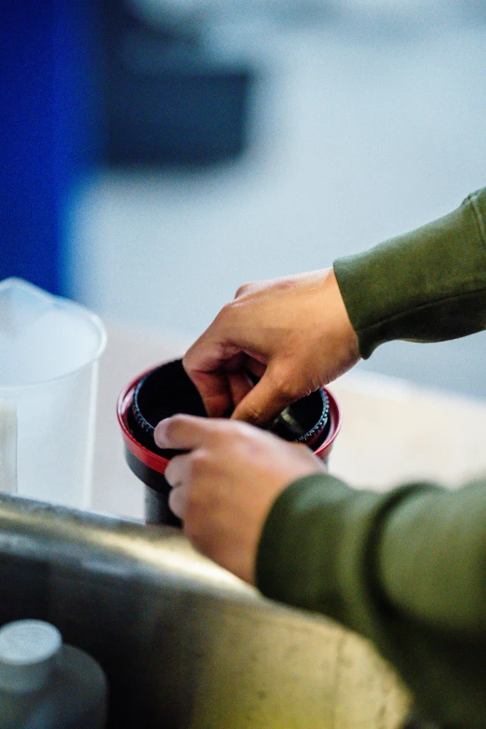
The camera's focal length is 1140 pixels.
depth at the cup located at (186, 398) (centimetres) ... 68.3
the cup located at (186, 398)_width (centimetres) ... 12.3
